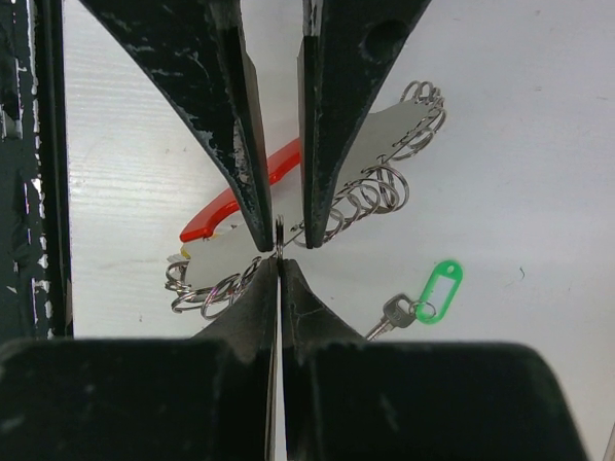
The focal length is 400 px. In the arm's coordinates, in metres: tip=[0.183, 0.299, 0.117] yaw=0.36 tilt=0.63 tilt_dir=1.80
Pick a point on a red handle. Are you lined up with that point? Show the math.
Red handle: at (284, 160)
Where the gripper would land if it went straight down: (266, 205)
Error right in the image: about 0.011 m
Error up in the image: about 0.029 m
Image right, in the arm's axes = (cos(yaw), sin(yaw)) = (cos(0.36), sin(0.36)) = (0.936, 0.352)
Image up, in the arm's axes = (-sin(yaw), cos(yaw)) = (-0.352, 0.936)
Move = error right * image right + error up * image up = 0.011 * (0.936, 0.352) + 0.029 * (-0.352, 0.936) = (0.000, 0.031) m
New position = tip + move = (0.183, 0.299) + (0.000, 0.031) = (0.183, 0.330) m
Distance to move = sqrt(0.000^2 + 0.031^2) = 0.031 m
Lined up (within 0.02 m)? 0.031 >= 0.02, so no
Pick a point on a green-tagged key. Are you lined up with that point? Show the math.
Green-tagged key: at (440, 290)
Where the gripper would land if it went straight down: (266, 205)
Error right in the image: about 0.121 m
Error up in the image: about -0.063 m
Image right, in the arm's axes = (cos(yaw), sin(yaw)) = (cos(0.36), sin(0.36)) = (0.936, 0.352)
Image up, in the arm's axes = (-sin(yaw), cos(yaw)) = (-0.352, 0.936)
Move = error right * image right + error up * image up = 0.121 * (0.936, 0.352) + (-0.063) * (-0.352, 0.936) = (0.135, -0.016) m
New position = tip + move = (0.183, 0.299) + (0.135, -0.016) = (0.318, 0.283) m
Distance to move = sqrt(0.135^2 + (-0.016)^2) = 0.136 m
Lined up (within 0.02 m)? 0.136 >= 0.02, so no
